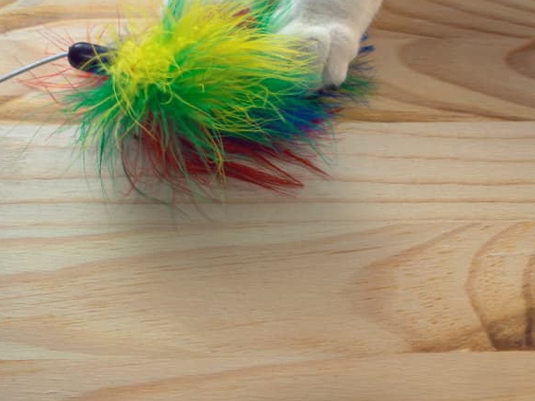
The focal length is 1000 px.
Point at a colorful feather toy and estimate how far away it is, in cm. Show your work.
Pixel: (205, 94)
Endpoints: (44, 85), (366, 94)
Span in pixels = sqrt((366 - 44)^2 + (94 - 85)^2) = 322 px
Physical span: about 14.5 cm
Distance from the camera = focal length * physical span / span in pixels = 1000 * 14.5 / 322 = 45.0 cm
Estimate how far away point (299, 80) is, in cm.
45.0
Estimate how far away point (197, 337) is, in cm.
40.9
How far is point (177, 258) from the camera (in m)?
0.43
